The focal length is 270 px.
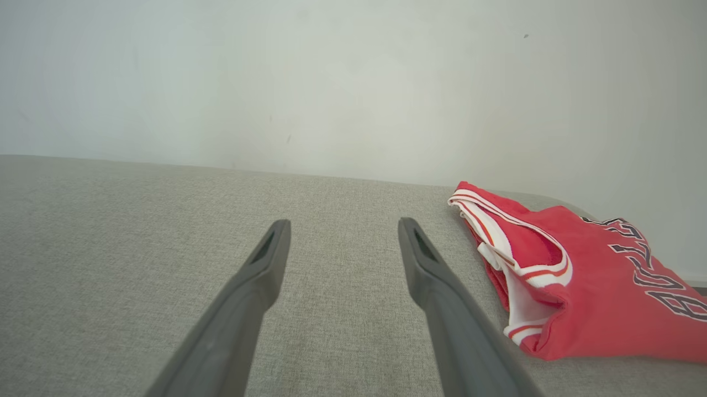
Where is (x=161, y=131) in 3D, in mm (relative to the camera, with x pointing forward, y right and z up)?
(507, -370, 167)

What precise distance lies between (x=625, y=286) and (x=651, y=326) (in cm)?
3.3

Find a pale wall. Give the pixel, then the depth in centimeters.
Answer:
(331, 82), 44.9 centimeters

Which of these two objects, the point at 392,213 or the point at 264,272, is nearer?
the point at 264,272

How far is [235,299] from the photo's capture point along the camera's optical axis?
2.84 inches

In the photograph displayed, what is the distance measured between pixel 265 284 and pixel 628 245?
1.097 feet

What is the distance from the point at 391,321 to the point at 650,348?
17.4 centimetres

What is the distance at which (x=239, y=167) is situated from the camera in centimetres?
53.8

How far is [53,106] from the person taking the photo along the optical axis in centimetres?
48.9

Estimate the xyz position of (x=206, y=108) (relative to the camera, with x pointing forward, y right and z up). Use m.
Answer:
(0.482, -0.267, 0.198)

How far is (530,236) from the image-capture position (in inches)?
9.63

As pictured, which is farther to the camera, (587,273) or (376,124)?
(376,124)

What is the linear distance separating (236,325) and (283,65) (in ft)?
1.55

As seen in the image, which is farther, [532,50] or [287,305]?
[532,50]

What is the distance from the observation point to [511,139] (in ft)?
1.57

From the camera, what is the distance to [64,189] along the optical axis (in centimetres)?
28.6

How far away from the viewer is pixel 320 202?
30.6 cm

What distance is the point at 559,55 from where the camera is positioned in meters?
0.41
